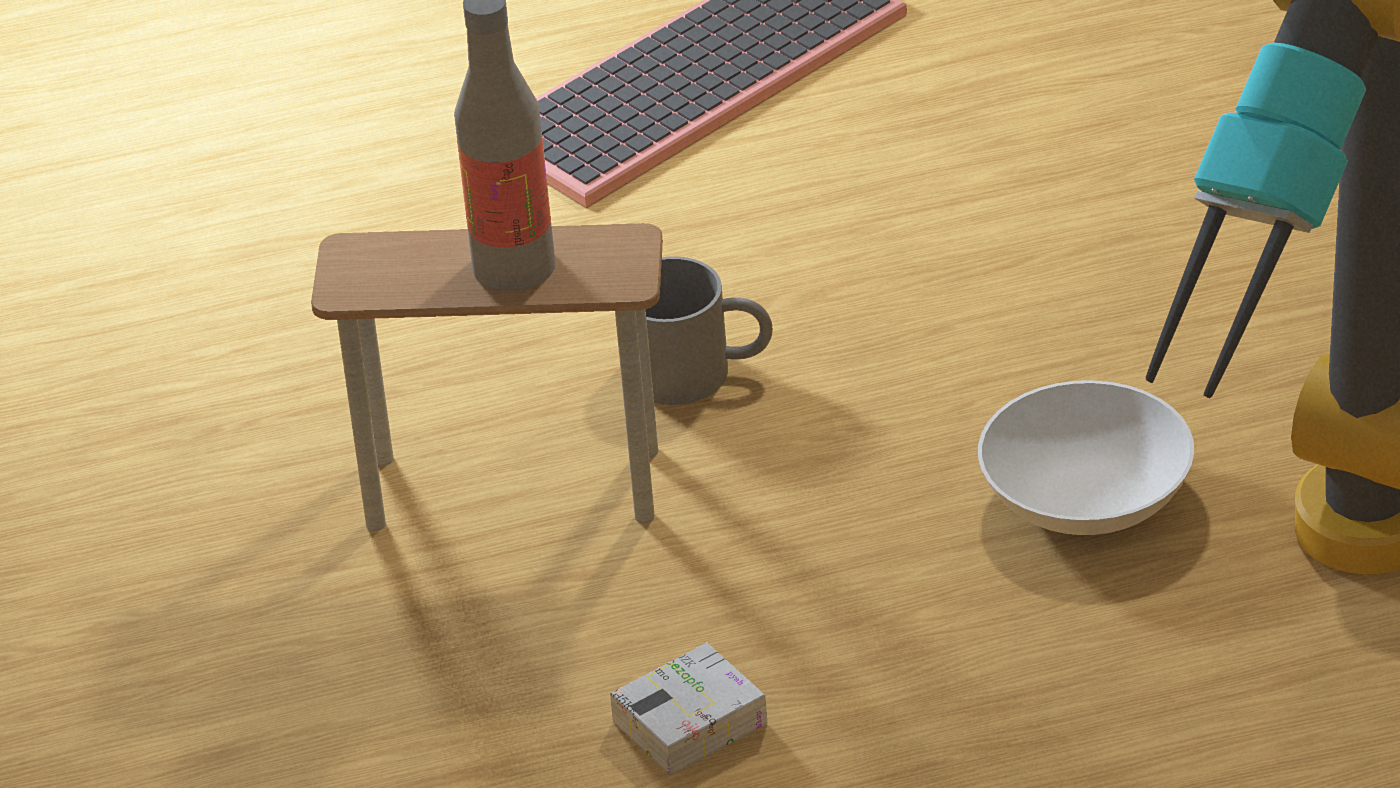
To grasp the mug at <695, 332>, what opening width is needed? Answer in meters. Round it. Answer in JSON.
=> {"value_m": 0.1}
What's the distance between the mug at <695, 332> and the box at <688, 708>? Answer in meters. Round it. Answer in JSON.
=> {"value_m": 0.4}
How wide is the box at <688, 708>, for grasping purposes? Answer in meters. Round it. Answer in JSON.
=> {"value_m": 0.1}
